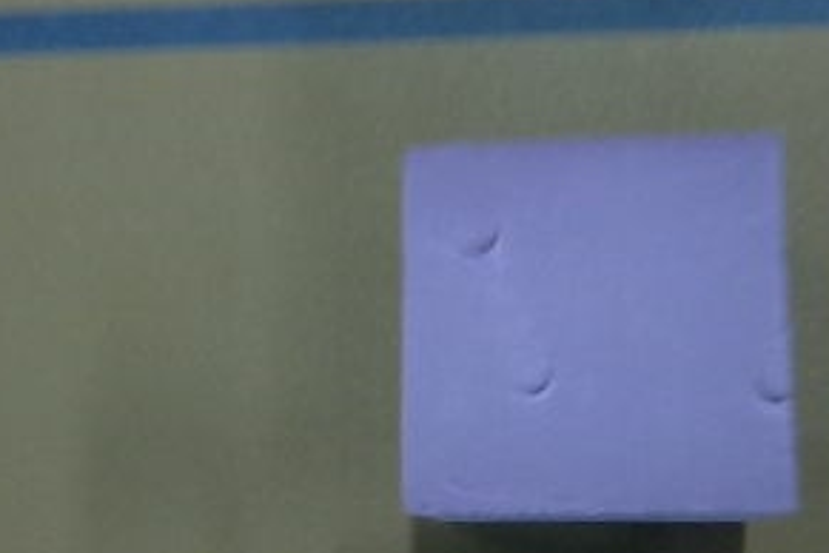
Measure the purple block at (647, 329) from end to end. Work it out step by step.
Actual size ~ 6.1 cm
Edge pixels: (405, 337), (786, 326)
Size in the image = sqrt((786 - 405)**2 + (337 - 326)**2) = 381 px
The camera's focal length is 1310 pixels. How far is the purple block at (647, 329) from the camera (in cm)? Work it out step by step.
Depth = focal length * actual size / size in the image = 1310 * 6.1 / 381 = 21.0 cm
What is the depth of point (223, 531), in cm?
27.6
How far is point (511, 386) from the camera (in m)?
0.21
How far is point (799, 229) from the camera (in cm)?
26.9
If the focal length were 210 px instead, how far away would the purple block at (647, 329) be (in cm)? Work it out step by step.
Depth = focal length * actual size / size in the image = 210 * 6.1 / 381 = 3.4 cm
